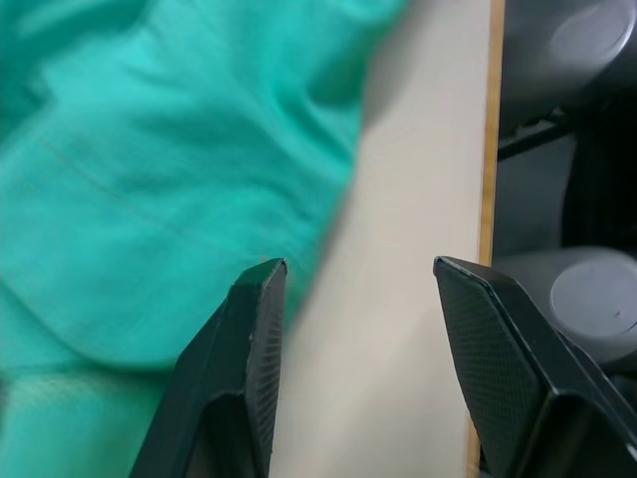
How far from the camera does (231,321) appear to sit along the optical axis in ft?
0.227

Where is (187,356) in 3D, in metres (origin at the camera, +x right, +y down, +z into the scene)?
(-0.022, 0.019, 0.065)

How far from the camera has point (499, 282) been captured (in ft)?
0.245

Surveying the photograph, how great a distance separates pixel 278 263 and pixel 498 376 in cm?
4.9

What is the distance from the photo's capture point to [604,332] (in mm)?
273

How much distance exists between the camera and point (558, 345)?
0.062 metres

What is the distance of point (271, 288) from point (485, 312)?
41 mm

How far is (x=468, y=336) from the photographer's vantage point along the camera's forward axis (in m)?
0.081

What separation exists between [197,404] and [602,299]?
31.9cm

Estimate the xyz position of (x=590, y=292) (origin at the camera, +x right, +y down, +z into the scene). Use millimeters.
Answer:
(203, 41, 290)

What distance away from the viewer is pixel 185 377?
61 mm

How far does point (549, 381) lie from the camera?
2.23 inches

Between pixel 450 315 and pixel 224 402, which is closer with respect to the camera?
pixel 224 402

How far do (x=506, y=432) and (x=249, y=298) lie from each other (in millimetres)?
50

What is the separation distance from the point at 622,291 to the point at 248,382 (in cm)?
31.7

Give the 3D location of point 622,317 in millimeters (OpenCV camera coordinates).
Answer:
(212, 55, 271)

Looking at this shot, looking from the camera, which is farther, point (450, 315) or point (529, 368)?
point (450, 315)

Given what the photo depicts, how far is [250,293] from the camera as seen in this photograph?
0.074 m

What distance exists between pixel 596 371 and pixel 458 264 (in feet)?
0.118

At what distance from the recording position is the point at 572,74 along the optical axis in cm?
34.3
